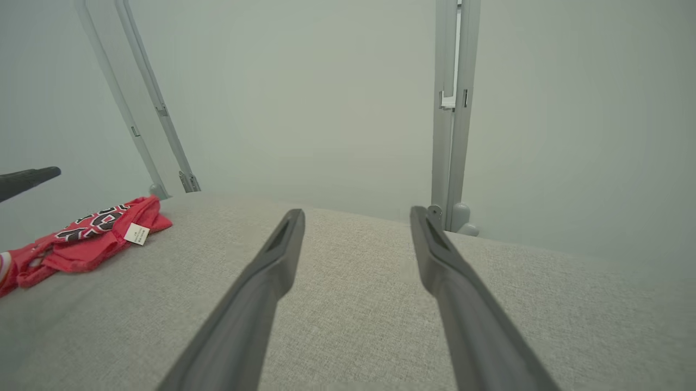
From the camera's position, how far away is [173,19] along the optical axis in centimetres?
78.0

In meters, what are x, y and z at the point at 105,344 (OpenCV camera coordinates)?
(-0.235, 0.144, 0.249)

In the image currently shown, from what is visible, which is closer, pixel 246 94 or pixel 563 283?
pixel 563 283

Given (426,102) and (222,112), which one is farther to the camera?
(222,112)

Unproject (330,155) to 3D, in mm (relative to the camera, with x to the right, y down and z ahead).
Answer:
(-46, -112, 741)

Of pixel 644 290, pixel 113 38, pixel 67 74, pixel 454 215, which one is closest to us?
pixel 644 290

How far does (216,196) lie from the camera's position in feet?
1.801

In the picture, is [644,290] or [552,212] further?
[552,212]

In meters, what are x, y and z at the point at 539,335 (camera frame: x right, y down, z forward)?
(0.155, 0.113, 0.211)

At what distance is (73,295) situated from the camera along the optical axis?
31.9 centimetres

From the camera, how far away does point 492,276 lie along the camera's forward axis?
0.277 m

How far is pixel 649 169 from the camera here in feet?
1.456

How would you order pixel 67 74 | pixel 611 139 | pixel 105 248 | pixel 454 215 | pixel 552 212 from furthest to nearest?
pixel 67 74 > pixel 454 215 > pixel 552 212 > pixel 611 139 > pixel 105 248

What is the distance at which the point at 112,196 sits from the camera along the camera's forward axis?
0.892 meters

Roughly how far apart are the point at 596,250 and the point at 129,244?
86.5 centimetres

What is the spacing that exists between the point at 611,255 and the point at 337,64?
0.712 m

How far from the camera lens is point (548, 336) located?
0.210m

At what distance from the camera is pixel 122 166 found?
0.906 meters

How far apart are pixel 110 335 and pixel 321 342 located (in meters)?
0.216

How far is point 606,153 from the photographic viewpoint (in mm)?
466

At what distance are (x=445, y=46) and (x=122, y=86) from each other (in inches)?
40.32

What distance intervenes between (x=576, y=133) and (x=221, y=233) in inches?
25.02

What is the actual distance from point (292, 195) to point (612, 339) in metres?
0.801
